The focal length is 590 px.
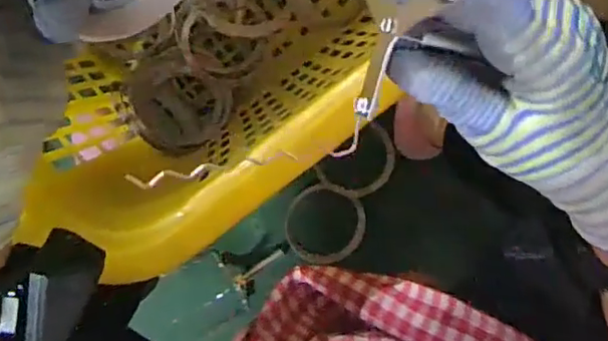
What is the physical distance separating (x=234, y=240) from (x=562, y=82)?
2.097ft

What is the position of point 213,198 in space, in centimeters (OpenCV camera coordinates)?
(-6.4, 1.9, 41.9)

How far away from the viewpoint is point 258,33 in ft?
2.550

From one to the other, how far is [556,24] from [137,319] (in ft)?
2.633

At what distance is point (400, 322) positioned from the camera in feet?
1.602

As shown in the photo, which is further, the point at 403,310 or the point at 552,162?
the point at 403,310

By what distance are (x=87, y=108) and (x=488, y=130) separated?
496mm

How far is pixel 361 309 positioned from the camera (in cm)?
50.4

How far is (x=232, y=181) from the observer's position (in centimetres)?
42.2

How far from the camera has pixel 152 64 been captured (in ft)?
2.536

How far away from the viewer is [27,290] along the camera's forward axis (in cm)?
27.9

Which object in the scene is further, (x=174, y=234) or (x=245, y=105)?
(x=245, y=105)

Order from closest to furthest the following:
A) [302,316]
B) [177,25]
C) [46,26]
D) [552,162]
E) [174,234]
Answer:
[46,26] → [552,162] → [174,234] → [302,316] → [177,25]

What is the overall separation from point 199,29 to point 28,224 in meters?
0.378

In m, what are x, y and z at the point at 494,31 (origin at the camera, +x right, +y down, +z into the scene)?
(0.073, -0.053, 0.224)

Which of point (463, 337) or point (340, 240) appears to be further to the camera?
point (340, 240)

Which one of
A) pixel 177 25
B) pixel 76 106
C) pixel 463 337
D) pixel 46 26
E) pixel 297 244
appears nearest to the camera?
pixel 46 26

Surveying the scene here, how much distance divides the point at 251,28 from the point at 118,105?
0.198 m

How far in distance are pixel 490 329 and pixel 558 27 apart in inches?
11.61

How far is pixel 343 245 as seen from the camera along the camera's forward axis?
0.848 m

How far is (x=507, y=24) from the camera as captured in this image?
221 millimetres

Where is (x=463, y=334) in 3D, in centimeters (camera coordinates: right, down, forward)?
(12.6, 13.0, 46.9)

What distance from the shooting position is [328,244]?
84.8cm
